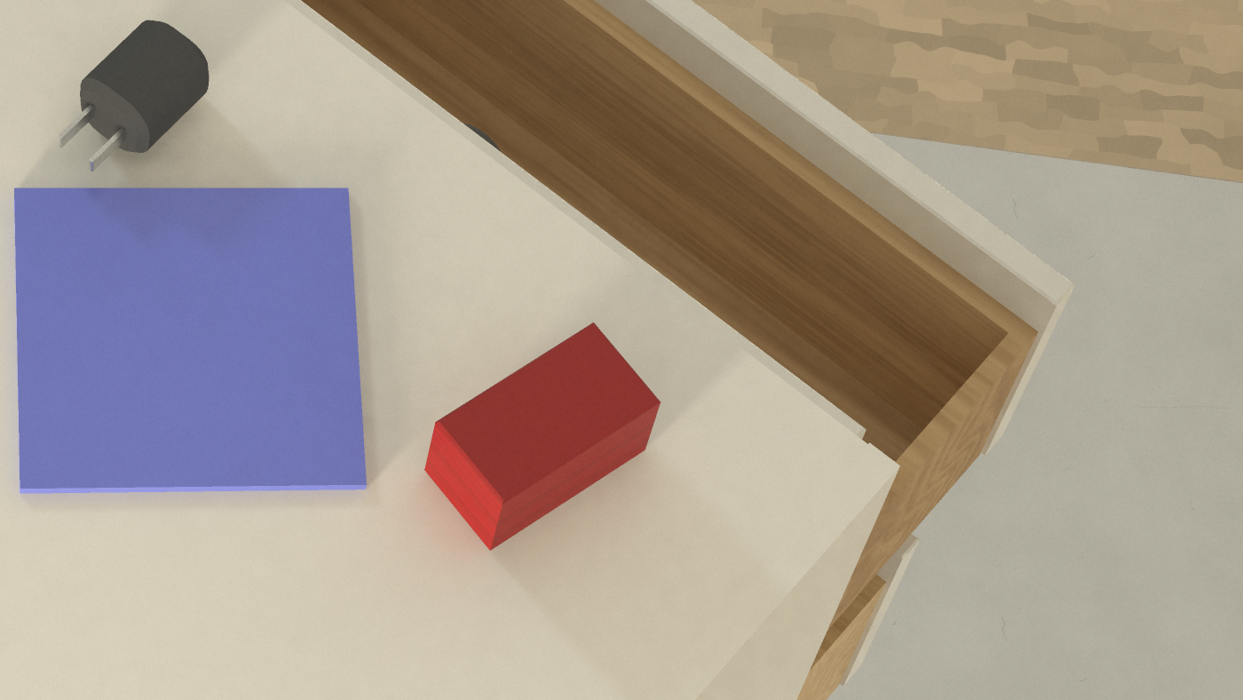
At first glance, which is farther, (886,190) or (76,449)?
(886,190)

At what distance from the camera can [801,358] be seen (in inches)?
65.17

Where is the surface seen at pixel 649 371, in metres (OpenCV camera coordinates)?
(0.009, 0.007, 1.331)

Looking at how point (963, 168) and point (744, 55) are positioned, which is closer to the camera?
point (744, 55)

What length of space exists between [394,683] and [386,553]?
0.04 metres

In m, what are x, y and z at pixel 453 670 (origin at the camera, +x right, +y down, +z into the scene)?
(-0.050, 0.096, 1.273)

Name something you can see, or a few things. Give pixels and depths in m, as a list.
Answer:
- tile (186, 340): 1.310 m
- plug (140, 90): 1.322 m

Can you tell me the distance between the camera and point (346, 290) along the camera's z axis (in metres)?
1.33

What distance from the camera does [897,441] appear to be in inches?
64.72

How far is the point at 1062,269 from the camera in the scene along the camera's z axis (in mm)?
2034

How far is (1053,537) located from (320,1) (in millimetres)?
471

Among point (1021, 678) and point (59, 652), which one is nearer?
point (59, 652)

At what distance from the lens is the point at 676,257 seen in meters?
1.67

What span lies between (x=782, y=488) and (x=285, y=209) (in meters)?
0.18

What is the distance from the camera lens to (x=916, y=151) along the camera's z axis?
6.738ft

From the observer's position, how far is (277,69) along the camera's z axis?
4.476ft

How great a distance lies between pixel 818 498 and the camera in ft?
4.33

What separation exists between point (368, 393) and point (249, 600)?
0.08 m
